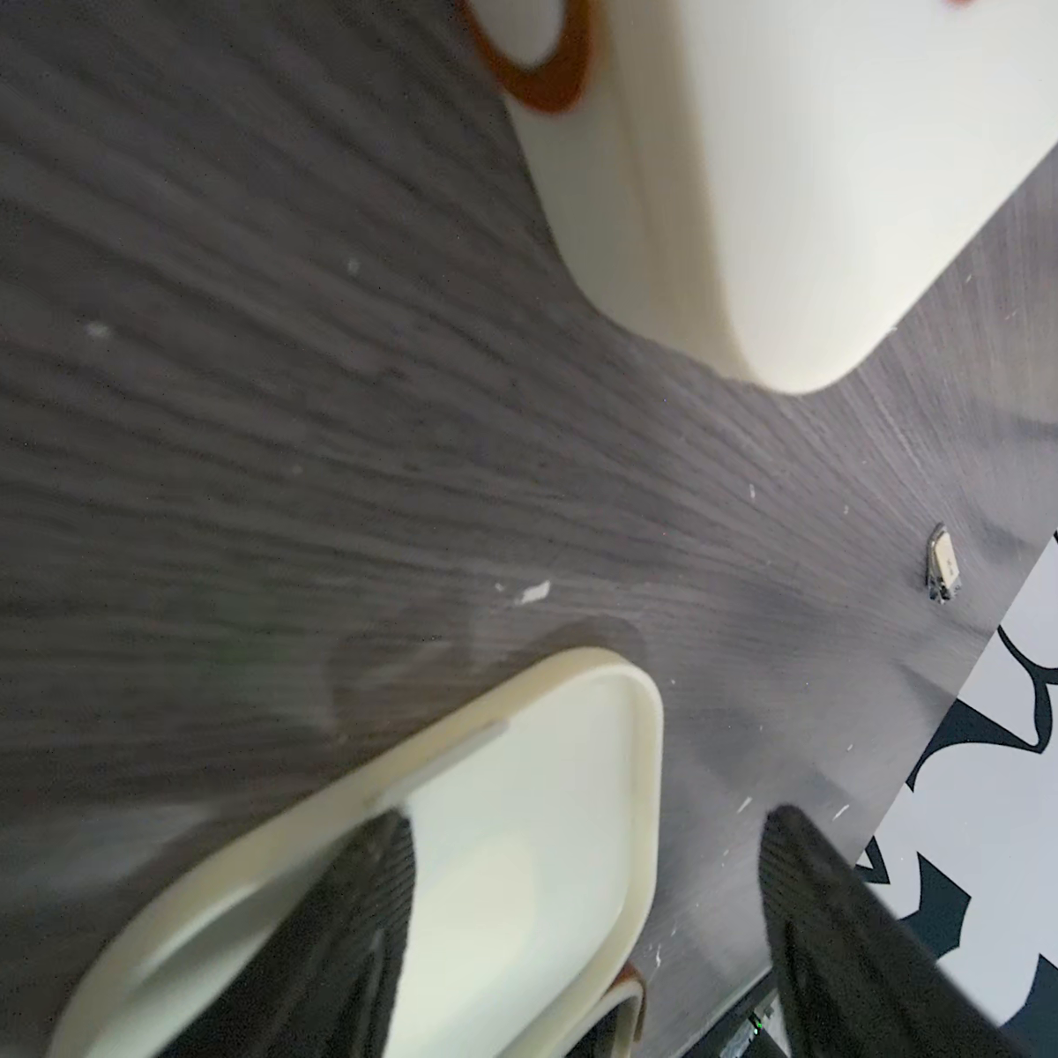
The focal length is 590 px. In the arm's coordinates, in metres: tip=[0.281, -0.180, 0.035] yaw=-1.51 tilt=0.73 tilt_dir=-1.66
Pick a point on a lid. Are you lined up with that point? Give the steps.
Lid: at (517, 779)
Spot straight below the gripper: (509, 769)
Offset right in the image ~ 0.002 m
Offset up in the image ~ -0.004 m
Image right, in the arm's axes = (cos(yaw), sin(yaw)) = (cos(-1.51), sin(-1.51)) = (0.061, -0.998)
Image up, in the arm's axes = (-sin(yaw), cos(yaw)) = (0.998, 0.061)
Move = offset right * image right + offset up * image up = 0.002 * (0.061, -0.998) + (-0.004) * (0.998, 0.061) = (-0.004, -0.002) m
Target = tip + move = (0.281, -0.180) + (-0.004, -0.002) = (0.277, -0.182) m
Distance to move = sqrt((-0.004)**2 + (-0.002)**2) = 0.004 m
Lined up (within 0.02 m)? 0.004 < 0.02, so yes
